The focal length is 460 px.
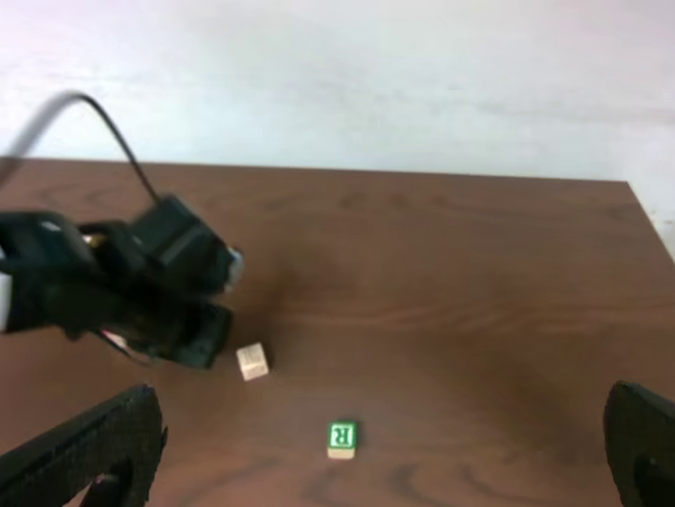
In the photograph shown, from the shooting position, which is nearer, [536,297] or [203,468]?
[203,468]

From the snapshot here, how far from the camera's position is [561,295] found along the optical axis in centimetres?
66.9

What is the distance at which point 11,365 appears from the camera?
0.613m

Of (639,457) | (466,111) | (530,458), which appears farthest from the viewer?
(466,111)

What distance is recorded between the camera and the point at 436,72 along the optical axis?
2.409 ft

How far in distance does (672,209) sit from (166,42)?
1010mm

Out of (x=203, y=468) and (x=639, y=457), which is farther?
(x=203, y=468)

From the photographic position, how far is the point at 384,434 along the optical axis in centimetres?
54.0

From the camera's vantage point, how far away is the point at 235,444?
21.22 inches

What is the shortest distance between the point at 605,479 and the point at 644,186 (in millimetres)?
616

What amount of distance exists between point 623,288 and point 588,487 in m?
0.324

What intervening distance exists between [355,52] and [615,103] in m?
0.453

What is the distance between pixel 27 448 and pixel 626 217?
912 mm

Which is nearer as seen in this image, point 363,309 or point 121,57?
point 363,309

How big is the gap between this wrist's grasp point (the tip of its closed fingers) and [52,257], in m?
0.308

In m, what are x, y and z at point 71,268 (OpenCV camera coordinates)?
(-0.183, 0.010, 0.329)

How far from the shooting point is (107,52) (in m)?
0.759

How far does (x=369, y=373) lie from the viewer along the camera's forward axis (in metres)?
0.592

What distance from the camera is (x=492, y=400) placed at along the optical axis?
563 mm

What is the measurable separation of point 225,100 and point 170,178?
176mm

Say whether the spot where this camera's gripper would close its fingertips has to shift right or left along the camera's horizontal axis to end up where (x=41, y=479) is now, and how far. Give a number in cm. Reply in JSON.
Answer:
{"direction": "left", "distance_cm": 5.0}

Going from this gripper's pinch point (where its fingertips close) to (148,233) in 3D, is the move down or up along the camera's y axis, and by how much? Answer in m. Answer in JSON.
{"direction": "up", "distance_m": 0.051}

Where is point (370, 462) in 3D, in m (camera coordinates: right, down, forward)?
(0.039, 0.239, 0.520)

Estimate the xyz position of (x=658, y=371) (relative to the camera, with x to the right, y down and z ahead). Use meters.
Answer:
(0.437, 0.160, 0.582)

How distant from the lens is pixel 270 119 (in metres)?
0.819

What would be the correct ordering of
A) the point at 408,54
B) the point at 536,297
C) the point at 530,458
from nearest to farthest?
the point at 530,458
the point at 536,297
the point at 408,54

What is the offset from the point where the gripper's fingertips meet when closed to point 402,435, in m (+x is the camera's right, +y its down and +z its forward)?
(0.071, 0.182, 0.443)
